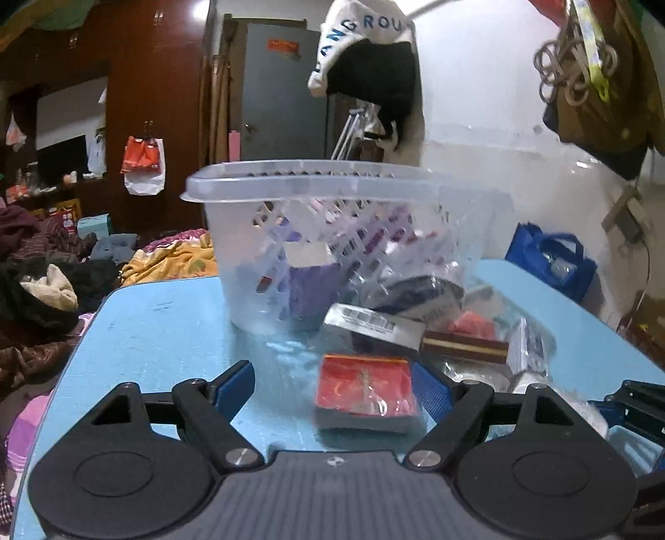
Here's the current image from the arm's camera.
(1) Can you tell how far the red box at pixel column 366, row 389 is from the camera? Report lengths in centimeters.
Solution: 16.2 cm
(2) between point column 340, row 110 and the white packet at pixel column 366, row 322 which is further from camera
Solution: point column 340, row 110
(3) camera to point column 552, row 219 distance pls
Report lengths in centimeters.
Solution: 68.1 cm
(4) depth check: the blue bag at pixel column 549, row 258 beyond the dark brown bar at pixel column 464, row 347?
Solution: yes
(5) What is the depth value of the cupboard at pixel column 154, row 104? Report lengths in centimeters.
Solution: 167.7 cm
